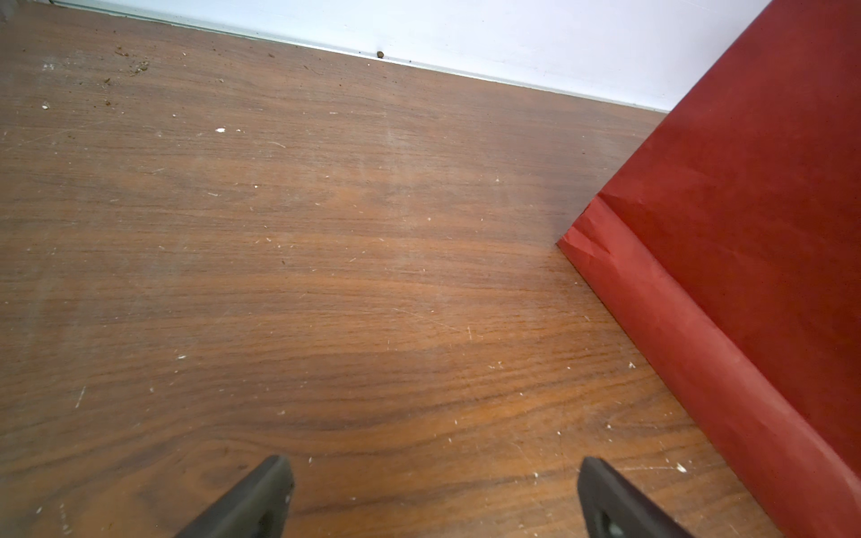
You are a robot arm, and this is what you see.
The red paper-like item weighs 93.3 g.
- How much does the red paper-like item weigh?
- 93.3 g
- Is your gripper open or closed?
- Your gripper is open.
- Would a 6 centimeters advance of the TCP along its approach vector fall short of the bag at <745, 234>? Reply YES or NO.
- YES
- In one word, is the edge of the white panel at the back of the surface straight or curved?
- Straight
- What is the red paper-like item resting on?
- A brown wood-grain surface.
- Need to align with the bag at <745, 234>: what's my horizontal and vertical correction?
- Shift 16.1 centimeters right and 3.8 centimeters up.
